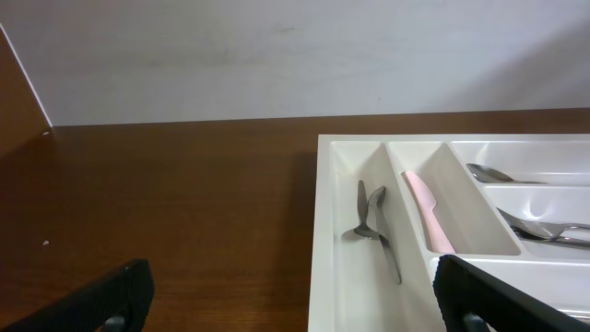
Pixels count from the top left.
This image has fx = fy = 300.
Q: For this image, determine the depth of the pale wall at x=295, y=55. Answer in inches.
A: 21.7
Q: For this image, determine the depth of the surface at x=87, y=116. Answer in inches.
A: 24.8
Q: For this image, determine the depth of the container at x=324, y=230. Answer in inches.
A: 10.8
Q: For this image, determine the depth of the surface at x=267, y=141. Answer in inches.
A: 21.1
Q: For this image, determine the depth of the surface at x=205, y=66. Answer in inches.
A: 22.3
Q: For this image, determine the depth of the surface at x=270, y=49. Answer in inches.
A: 21.5
